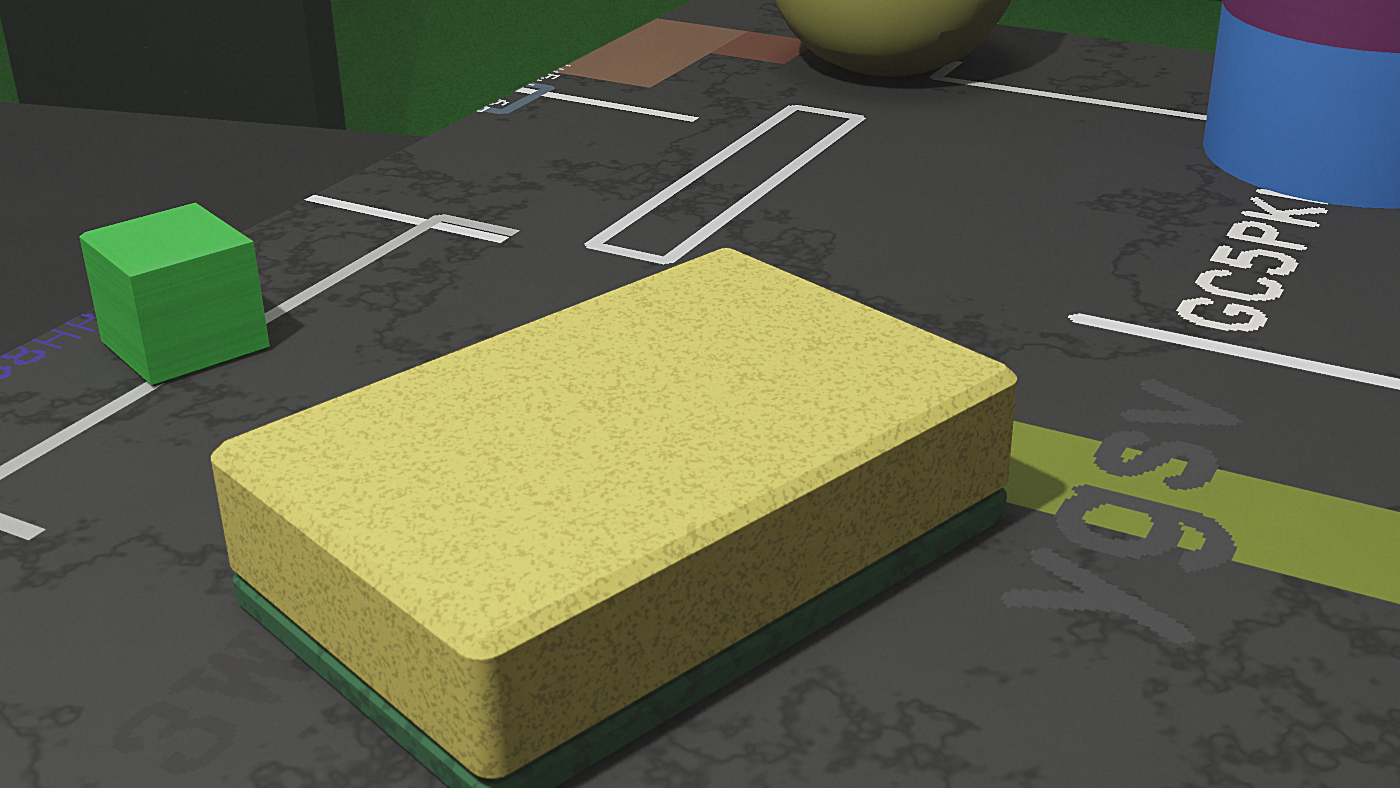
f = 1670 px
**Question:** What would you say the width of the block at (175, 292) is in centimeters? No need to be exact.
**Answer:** About 4 cm.

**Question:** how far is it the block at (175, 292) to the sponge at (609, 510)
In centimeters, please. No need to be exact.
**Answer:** approx 14 cm

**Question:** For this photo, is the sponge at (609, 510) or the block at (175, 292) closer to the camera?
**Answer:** The sponge sits closer.

